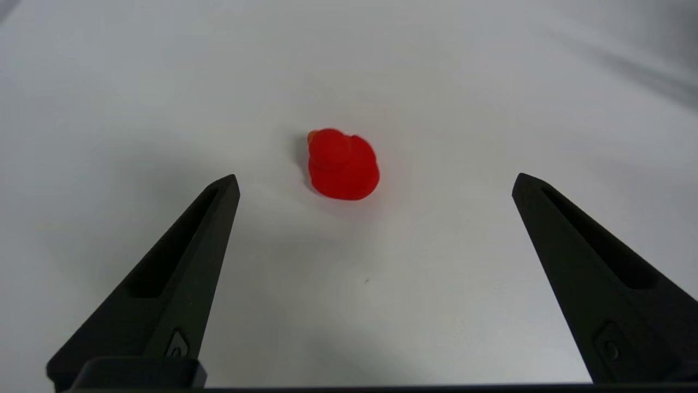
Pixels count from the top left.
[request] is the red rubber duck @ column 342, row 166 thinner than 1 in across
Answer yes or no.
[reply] No.
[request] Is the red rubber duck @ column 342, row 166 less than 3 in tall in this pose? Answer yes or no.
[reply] Yes.
